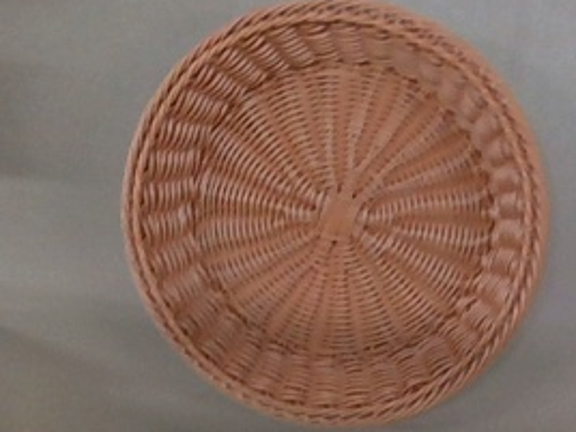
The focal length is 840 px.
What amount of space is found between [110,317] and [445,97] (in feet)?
1.002

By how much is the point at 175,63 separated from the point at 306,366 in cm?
24.0

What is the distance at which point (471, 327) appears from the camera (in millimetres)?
583

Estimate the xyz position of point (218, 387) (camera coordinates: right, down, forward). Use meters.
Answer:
(-0.049, 0.123, 0.601)

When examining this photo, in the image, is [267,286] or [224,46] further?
[267,286]

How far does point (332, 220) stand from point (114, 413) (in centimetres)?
23.5

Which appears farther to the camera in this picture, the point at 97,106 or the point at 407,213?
the point at 97,106

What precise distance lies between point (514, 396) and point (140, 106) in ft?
1.161

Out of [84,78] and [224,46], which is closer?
[224,46]

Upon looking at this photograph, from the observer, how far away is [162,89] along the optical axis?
0.591m

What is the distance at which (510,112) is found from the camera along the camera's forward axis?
21.55 inches

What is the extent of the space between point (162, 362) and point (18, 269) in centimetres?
12.9

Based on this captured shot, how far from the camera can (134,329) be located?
66.8cm

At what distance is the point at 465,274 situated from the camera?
0.602 m

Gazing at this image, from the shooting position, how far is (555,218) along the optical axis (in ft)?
1.964

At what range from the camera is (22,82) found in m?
0.668

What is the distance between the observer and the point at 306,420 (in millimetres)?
591

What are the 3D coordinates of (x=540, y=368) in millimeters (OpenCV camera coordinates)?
(192, 116, 609)

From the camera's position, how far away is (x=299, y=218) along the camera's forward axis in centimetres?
62.6

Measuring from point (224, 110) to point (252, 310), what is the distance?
14.7cm

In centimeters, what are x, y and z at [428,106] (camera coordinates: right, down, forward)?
(10.1, -7.8, 60.1)
